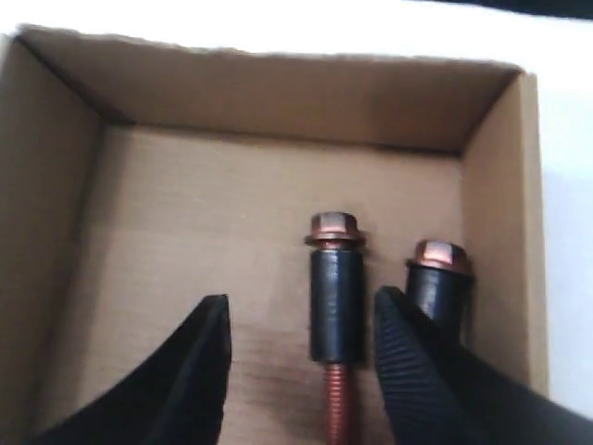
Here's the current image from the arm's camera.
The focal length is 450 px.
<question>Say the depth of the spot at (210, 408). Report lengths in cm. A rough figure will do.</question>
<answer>About 9 cm</answer>
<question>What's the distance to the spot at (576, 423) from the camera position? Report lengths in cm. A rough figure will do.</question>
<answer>About 6 cm</answer>
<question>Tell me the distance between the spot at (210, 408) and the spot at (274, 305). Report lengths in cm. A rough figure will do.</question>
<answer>About 6 cm</answer>
